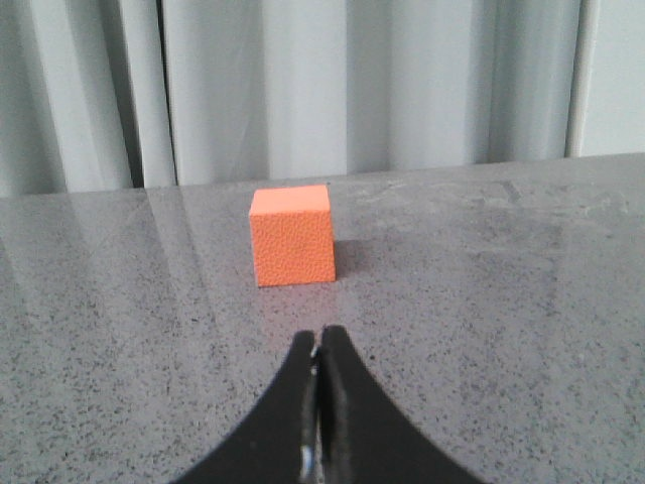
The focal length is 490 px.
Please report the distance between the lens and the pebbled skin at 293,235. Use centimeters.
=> ~36.2 cm
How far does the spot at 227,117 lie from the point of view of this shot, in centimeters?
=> ~65.2 cm
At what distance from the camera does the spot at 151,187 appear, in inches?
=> ~26.4 in
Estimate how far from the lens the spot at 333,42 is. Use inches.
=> ~24.0 in
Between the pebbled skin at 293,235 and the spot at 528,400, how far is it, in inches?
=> ~7.3 in
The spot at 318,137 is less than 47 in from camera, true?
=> Yes
